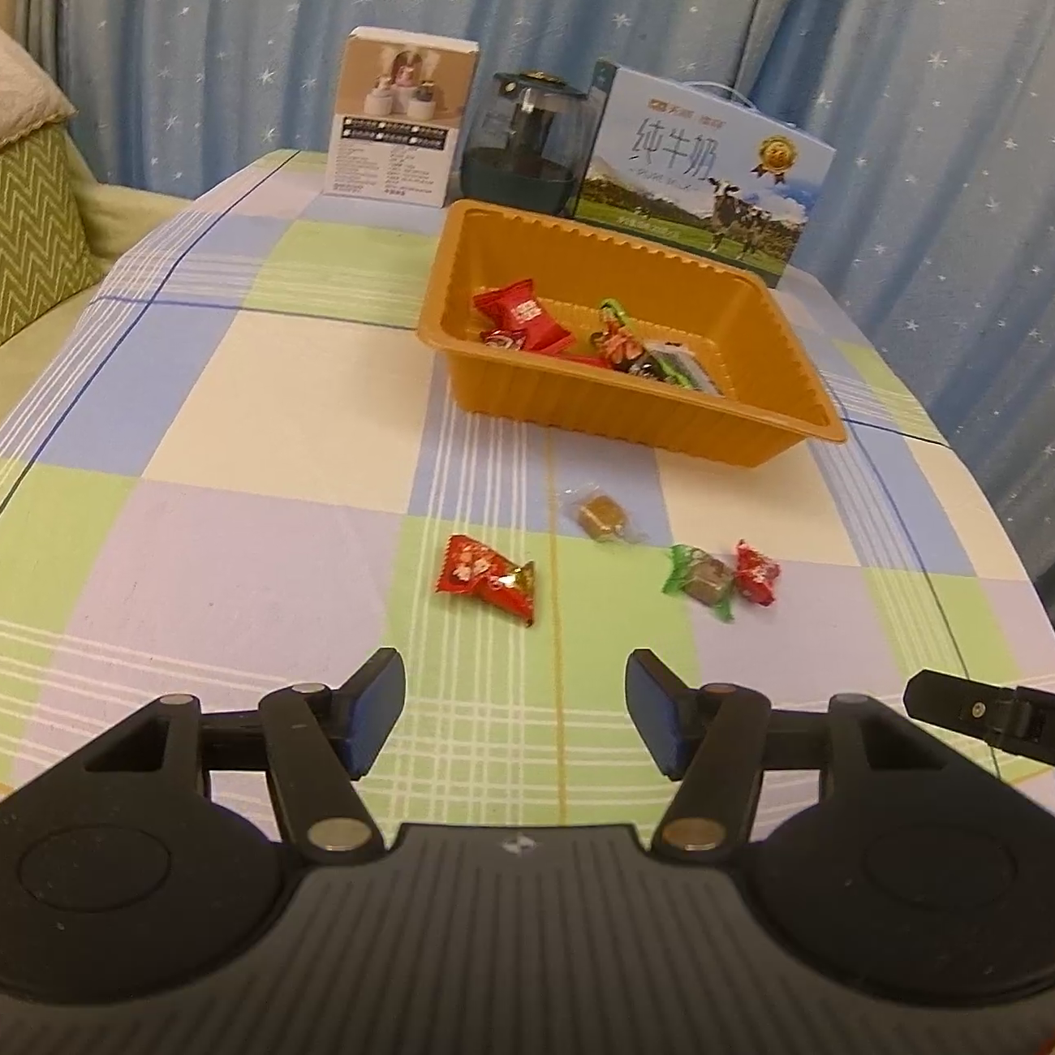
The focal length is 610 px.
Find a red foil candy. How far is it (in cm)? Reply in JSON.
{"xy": [476, 569], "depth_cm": 27.6}
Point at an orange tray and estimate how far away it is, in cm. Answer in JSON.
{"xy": [494, 243], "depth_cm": 45.5}
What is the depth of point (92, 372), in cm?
32.0
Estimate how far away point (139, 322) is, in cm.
36.3
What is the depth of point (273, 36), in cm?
73.7
